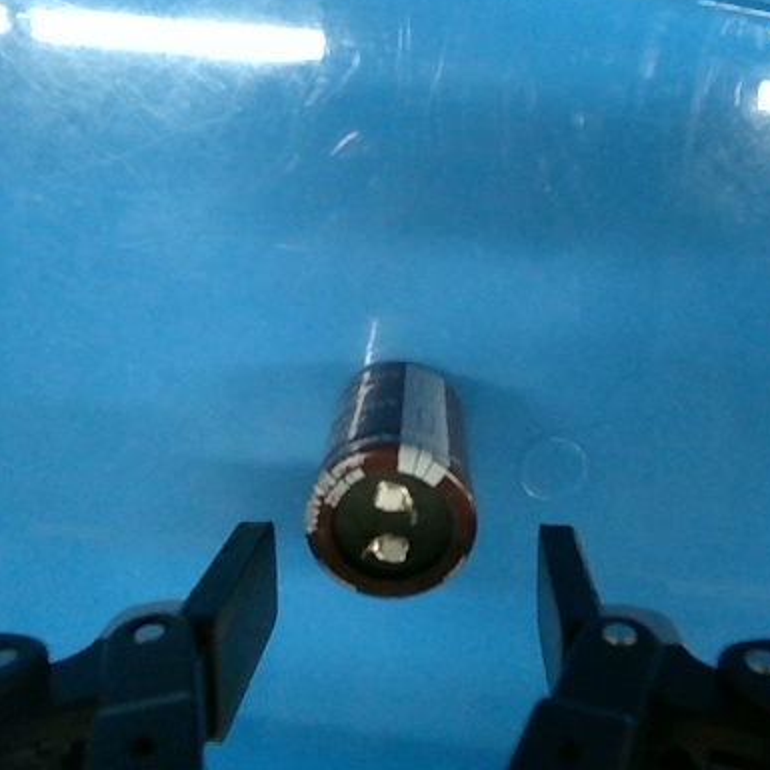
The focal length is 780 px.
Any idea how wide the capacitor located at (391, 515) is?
approximately 2.6 cm
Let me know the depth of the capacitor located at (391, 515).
approximately 13.2 cm
